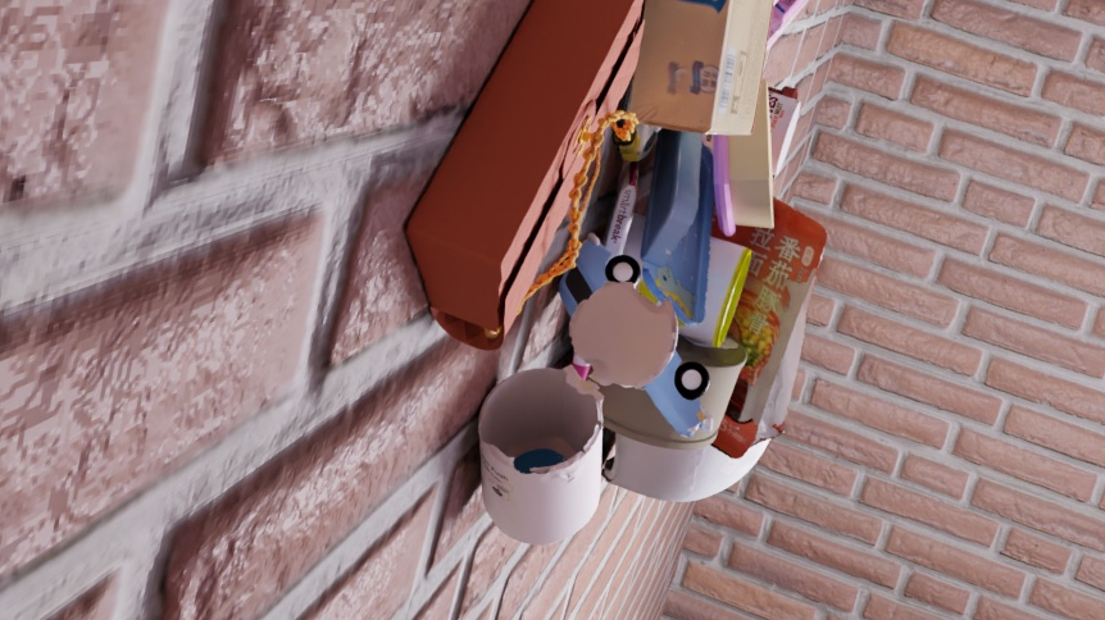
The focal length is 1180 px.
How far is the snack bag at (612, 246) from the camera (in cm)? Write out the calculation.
Edges: (635, 161), (581, 374)
Physical span: about 16.3 cm
Span in the image = sqrt((635 - 581)^2 + (374 - 161)^2) = 220 px
Distance = focal length * physical span / span in the image = 1180 * 16.3 / 220 = 87.4 cm
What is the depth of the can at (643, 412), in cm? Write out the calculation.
Edges: (600, 390), (733, 390)
Physical span: about 10.8 cm
Span in the image = 733 - 600 = 133 px
Distance = focal length * physical span / span in the image = 1180 * 10.8 / 133 = 95.8 cm
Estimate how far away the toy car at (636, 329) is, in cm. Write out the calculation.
Edges: (575, 259), (701, 427)
Physical span: about 14.0 cm
Span in the image = sqrt((701 - 575)^2 + (427 - 259)^2) = 210 px
Distance = focal length * physical span / span in the image = 1180 * 14.0 / 210 = 78.7 cm
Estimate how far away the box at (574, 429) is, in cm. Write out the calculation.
Edges: (625, 281), (503, 532)
Physical span: about 17.6 cm
Span in the image = sqrt((625 - 503)^2 + (532 - 281)^2) = 279 px
Distance = focal length * physical span / span in the image = 1180 * 17.6 / 279 = 74.4 cm
